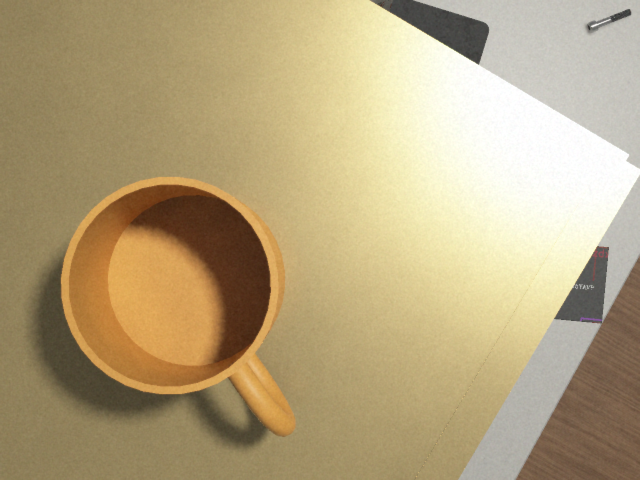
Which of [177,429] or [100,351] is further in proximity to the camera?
[177,429]

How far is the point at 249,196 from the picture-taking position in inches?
18.65

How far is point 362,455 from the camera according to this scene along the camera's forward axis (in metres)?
0.472

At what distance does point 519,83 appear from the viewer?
1.131 m

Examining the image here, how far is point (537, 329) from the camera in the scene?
1.550 ft

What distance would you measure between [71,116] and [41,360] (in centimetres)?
11.6

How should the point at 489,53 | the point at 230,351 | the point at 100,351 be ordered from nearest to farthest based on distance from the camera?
the point at 100,351 → the point at 230,351 → the point at 489,53

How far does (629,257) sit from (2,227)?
0.823 m

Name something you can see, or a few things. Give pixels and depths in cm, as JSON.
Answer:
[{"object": "bolt", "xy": [607, 20], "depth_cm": 112.2}]

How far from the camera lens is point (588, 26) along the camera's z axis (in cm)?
112.8

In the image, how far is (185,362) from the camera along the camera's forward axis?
1.537 ft

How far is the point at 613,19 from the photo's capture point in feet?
3.683

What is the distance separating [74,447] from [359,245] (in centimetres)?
16.4

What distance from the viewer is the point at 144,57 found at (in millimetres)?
475

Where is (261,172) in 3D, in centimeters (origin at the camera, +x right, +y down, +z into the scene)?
(-2.8, -3.2, 47.4)

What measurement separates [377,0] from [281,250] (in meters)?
0.577

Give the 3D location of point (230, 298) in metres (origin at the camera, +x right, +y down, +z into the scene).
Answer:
(-0.042, 0.027, 0.469)

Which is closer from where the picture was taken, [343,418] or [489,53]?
[343,418]
